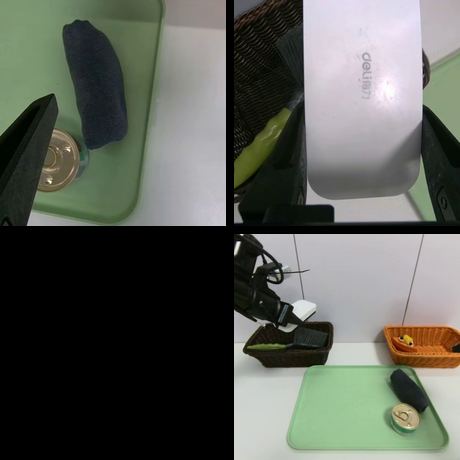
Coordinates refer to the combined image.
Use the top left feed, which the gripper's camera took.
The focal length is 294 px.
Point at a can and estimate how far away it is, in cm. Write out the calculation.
Pixel: (62, 164)
Opposite edges: (58, 189), (73, 136)
Size in pixels = √((73 - 58)² + (189 - 136)²) = 55 px
Actual size ≈ 5.5 cm
Depth = focal length · actual size / size in pixels = 294 · 5.5 / 55 = 29.4 cm
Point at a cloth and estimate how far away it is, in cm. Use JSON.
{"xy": [96, 82], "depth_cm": 27.8}
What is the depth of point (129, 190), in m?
0.318
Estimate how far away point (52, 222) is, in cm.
32.7
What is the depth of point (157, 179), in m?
0.316
